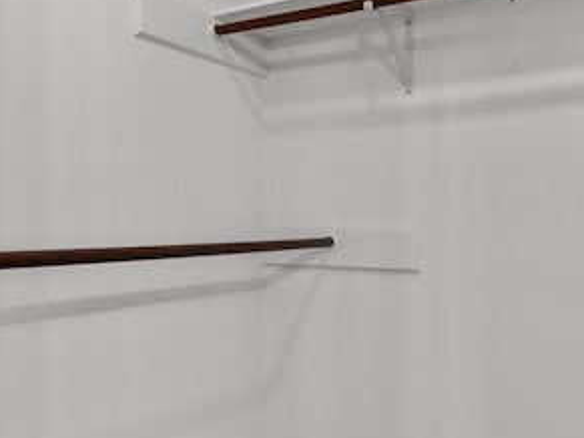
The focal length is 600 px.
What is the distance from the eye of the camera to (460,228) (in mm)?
1863

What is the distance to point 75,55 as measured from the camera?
1.62 metres

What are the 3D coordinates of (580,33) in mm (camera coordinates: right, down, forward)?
(813, -516, 1692)

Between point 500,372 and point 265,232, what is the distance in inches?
38.7

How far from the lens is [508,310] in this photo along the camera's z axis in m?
1.78

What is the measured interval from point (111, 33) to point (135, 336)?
0.85 meters

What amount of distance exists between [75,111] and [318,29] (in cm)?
94

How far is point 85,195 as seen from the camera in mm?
1625

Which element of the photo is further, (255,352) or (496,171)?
(255,352)

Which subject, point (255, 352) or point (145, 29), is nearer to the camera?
point (145, 29)

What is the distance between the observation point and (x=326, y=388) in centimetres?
211

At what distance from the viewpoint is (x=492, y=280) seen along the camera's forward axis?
181 centimetres

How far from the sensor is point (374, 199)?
6.70 ft

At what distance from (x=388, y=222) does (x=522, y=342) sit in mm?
569

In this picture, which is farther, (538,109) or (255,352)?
(255,352)

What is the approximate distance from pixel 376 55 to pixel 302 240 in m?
0.67

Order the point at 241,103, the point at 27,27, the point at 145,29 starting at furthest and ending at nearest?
the point at 241,103 > the point at 145,29 > the point at 27,27

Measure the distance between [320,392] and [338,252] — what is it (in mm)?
513

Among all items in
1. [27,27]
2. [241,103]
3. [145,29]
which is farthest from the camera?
[241,103]

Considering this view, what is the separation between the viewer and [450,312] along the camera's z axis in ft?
6.15

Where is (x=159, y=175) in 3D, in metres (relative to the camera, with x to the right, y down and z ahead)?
(-0.40, -0.13, 1.85)

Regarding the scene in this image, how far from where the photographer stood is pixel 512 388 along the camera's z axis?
5.77 feet

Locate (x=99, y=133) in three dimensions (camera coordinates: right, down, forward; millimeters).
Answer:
(-518, -226, 1671)
